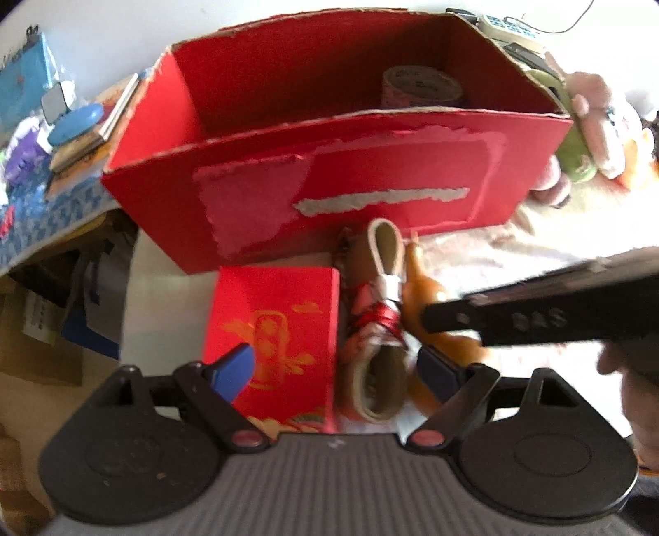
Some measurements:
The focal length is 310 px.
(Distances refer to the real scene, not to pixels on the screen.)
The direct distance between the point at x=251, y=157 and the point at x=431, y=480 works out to 149 millimeters.
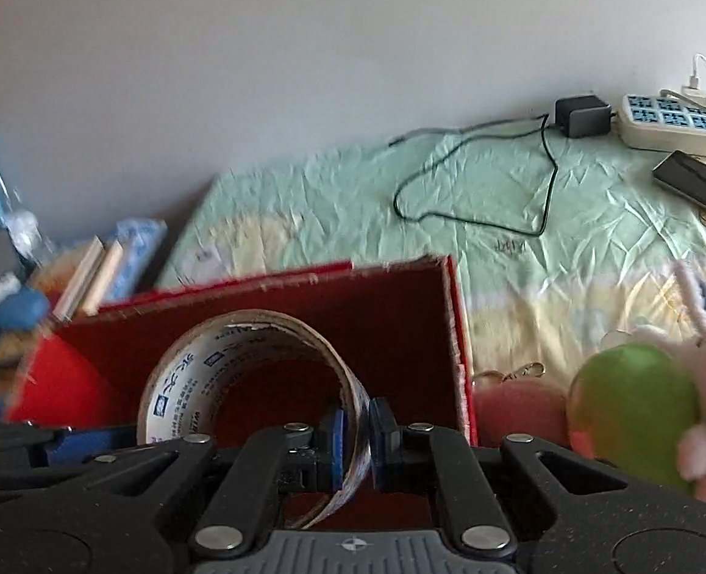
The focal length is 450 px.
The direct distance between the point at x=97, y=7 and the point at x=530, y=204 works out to 622 millimeters.
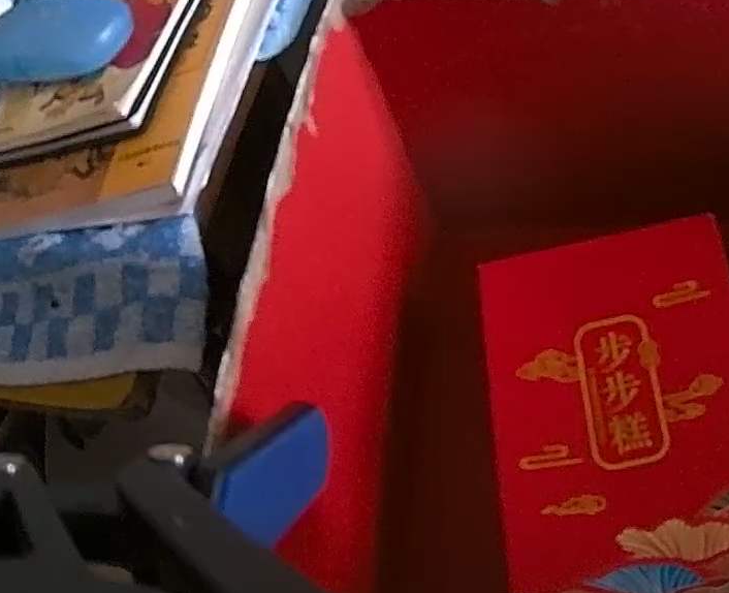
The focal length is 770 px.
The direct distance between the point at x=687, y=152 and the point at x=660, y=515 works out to 129 millimeters.
